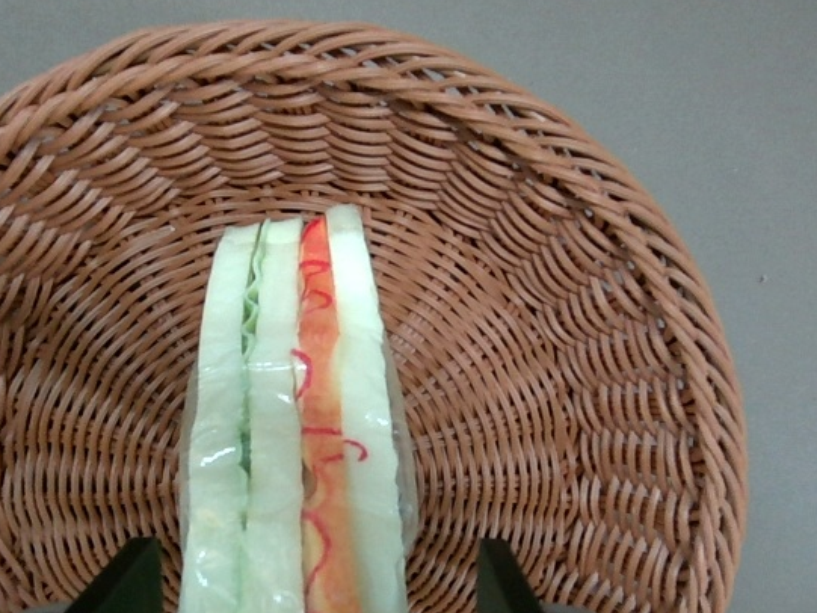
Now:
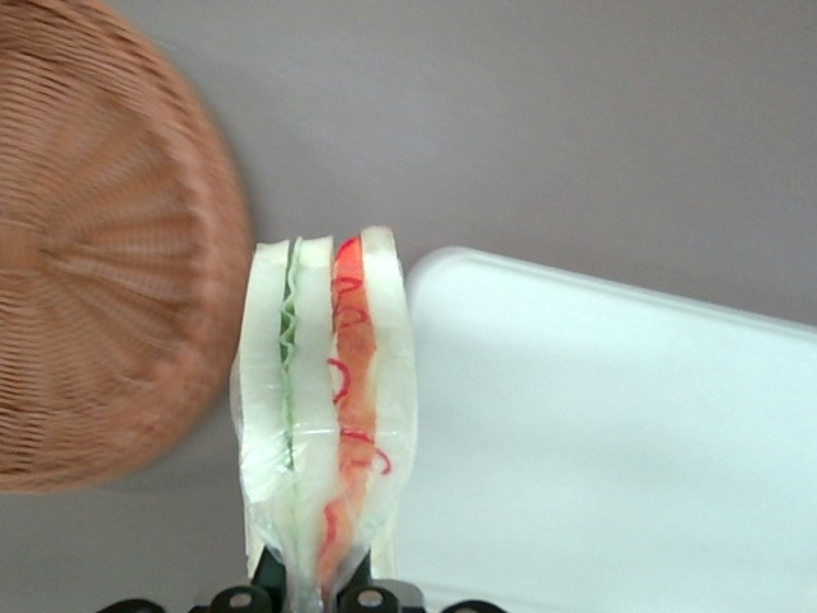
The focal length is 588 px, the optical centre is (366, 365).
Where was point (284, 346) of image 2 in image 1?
moved
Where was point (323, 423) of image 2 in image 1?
moved
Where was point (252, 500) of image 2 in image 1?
moved
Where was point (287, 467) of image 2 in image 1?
moved
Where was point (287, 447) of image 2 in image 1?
moved
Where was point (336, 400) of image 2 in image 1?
moved
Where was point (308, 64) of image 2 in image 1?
[791, 346]
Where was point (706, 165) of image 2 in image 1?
out of view
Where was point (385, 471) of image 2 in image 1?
moved
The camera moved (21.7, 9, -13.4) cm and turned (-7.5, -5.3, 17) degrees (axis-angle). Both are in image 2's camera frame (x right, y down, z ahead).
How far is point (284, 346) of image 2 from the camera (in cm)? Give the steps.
In image 1: it moved, so can't triangulate
Depth ≈ 16.7 cm
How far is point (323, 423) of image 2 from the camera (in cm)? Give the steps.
In image 1: it moved, so can't triangulate
Depth ≈ 15.6 cm
